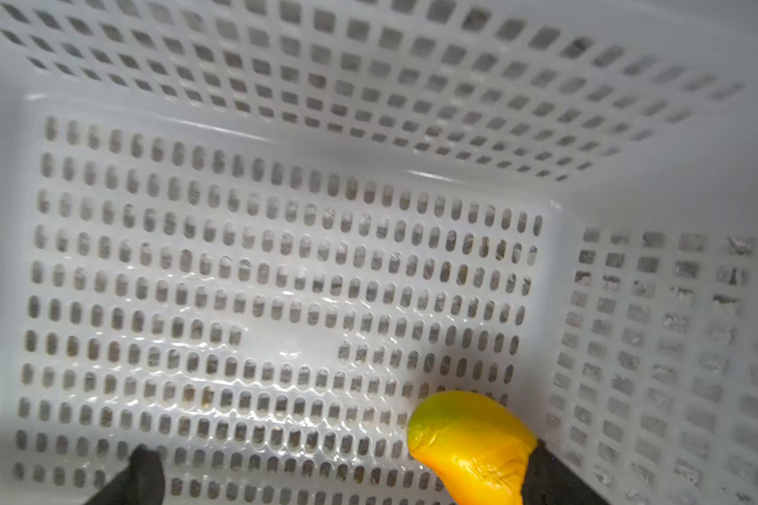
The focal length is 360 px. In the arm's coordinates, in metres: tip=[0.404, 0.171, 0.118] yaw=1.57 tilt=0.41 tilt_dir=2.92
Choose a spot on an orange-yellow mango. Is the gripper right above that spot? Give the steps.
Orange-yellow mango: at (469, 455)
Spot straight below the gripper: (323, 351)
Error right in the image ≈ 0.063 m
Error up in the image ≈ -0.035 m
Image right, in the arm's axes = (cos(yaw), sin(yaw)) = (cos(1.57), sin(1.57)) = (0.001, 1.000)
Image up, in the arm's axes = (-sin(yaw), cos(yaw)) = (-1.000, 0.001)
Move = error right × image right + error up × image up = 0.063 × (0.001, 1.000) + (-0.035) × (-1.000, 0.001) = (0.035, 0.063) m
Target = tip + move = (0.404, 0.171) + (0.035, 0.063) = (0.439, 0.234) m
Distance to move = √(0.035² + 0.063²) = 0.072 m
Lined up (within 0.02 m)? 0.072 ≥ 0.02, so no
